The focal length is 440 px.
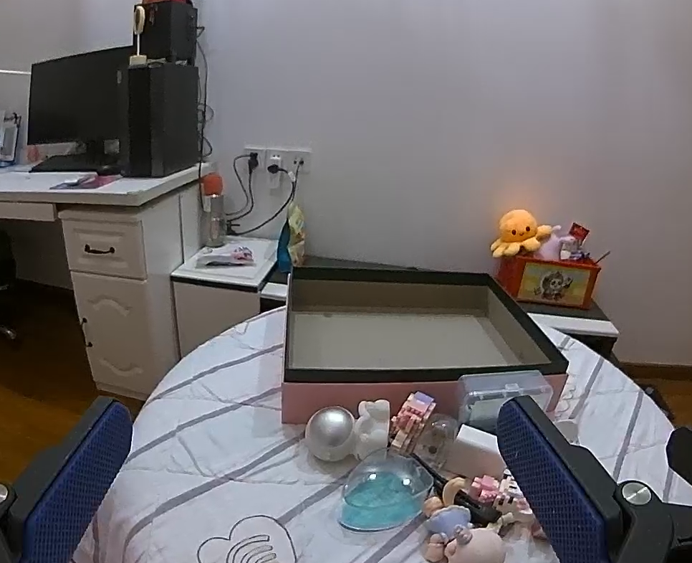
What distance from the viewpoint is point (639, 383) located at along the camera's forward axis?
1.641 metres

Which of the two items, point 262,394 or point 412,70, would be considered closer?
point 262,394

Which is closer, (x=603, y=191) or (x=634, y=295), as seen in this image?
(x=603, y=191)

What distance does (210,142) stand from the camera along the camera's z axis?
1544 mm

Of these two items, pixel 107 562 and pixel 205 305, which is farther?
pixel 205 305

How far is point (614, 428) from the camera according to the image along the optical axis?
384 millimetres

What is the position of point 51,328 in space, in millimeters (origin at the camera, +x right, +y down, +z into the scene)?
(-1321, 220, 1669)

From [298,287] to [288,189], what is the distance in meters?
1.053

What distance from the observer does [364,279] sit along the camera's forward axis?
589 millimetres

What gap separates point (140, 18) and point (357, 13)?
2.374ft

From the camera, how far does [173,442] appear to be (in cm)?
33.4

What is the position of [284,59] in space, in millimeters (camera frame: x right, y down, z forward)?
(-204, -777, 1402)

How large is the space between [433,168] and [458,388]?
1.236 m

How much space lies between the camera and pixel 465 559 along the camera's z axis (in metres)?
0.234

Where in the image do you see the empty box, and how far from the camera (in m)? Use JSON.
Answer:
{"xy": [415, 331], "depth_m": 0.553}

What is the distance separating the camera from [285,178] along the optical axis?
155.4 cm

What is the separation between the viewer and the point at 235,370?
0.447 meters

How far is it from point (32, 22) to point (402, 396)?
2206mm
